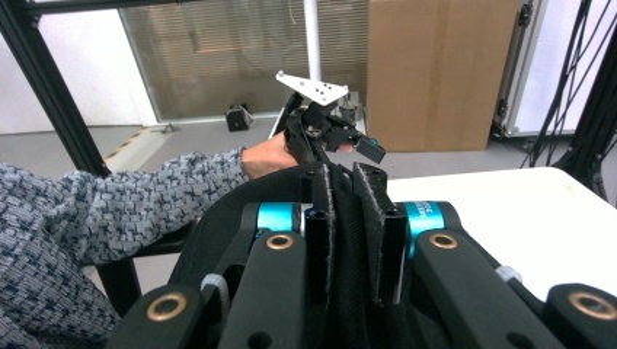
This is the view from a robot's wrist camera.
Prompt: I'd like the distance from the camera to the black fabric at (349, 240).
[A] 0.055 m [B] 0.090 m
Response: [B]

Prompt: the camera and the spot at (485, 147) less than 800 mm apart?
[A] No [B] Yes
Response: [A]

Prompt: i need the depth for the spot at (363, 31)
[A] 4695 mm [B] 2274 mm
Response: [B]

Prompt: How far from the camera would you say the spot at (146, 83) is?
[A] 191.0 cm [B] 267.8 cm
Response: [B]

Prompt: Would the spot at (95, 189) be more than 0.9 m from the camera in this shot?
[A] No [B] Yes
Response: [A]

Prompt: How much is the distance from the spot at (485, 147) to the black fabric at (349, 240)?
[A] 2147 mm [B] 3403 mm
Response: [A]

